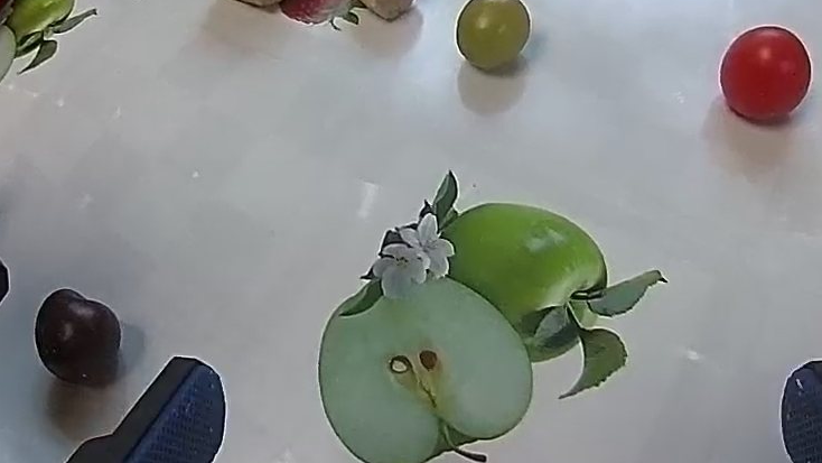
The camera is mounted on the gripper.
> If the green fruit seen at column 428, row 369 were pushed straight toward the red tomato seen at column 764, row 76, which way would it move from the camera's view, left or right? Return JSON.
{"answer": "right"}
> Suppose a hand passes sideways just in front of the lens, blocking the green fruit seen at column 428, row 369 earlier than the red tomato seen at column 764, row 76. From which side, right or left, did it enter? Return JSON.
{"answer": "left"}
